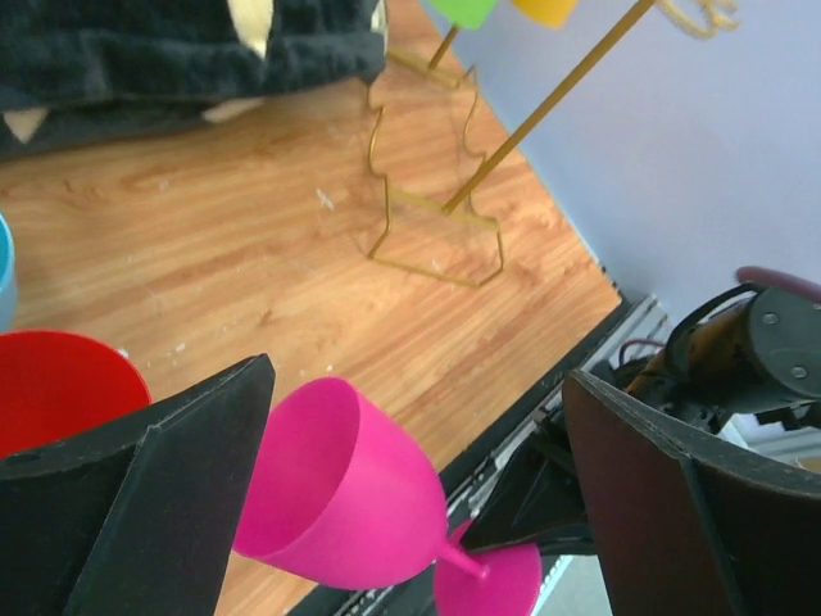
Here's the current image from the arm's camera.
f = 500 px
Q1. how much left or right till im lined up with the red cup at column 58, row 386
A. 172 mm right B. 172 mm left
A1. B.

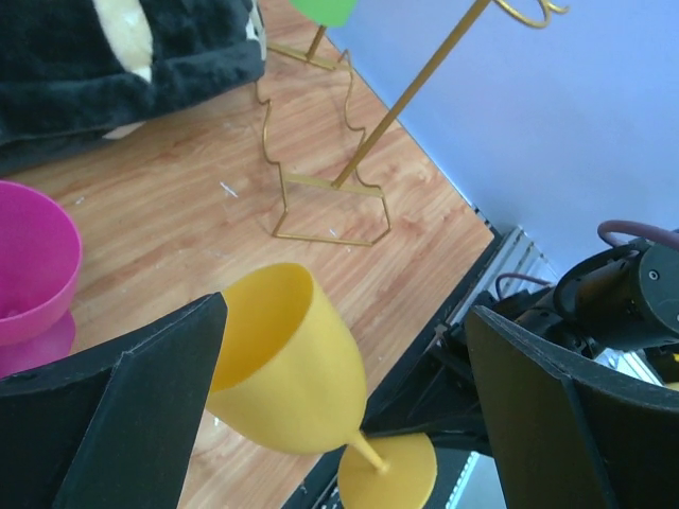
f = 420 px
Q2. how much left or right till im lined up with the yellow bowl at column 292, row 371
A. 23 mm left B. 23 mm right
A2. A.

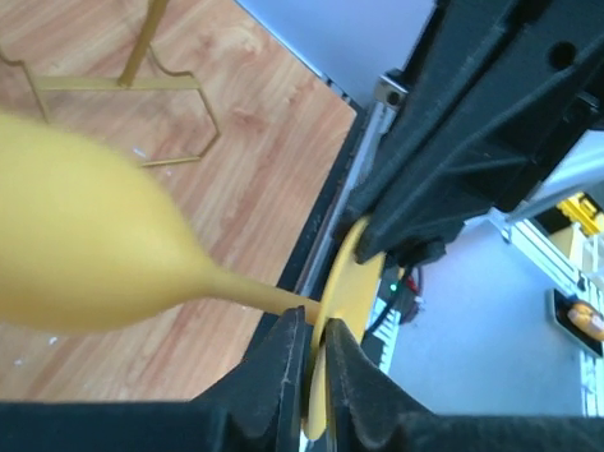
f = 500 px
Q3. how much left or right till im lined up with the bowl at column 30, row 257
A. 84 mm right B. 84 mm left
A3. B.

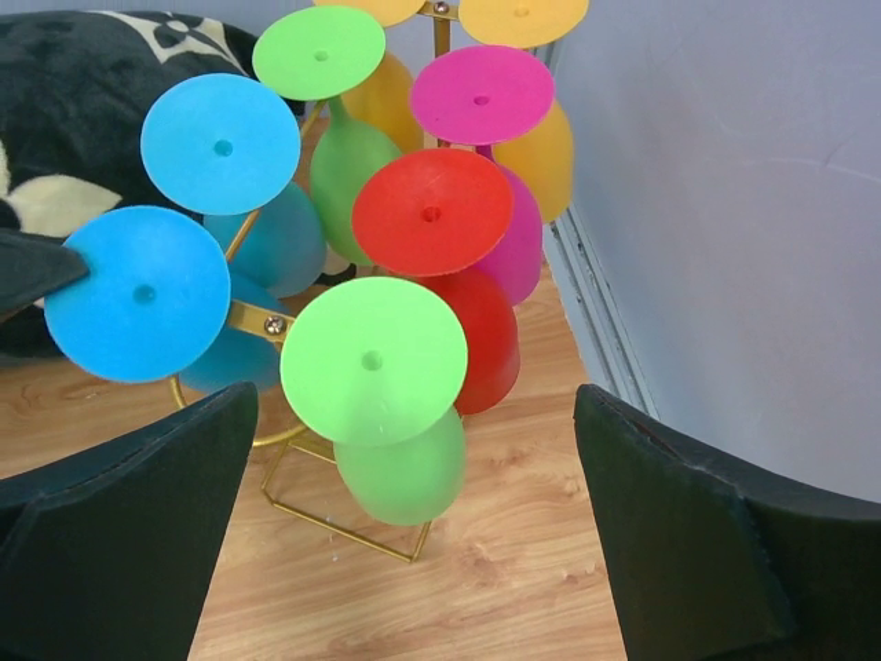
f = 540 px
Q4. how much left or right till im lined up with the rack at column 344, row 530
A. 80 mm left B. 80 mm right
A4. A.

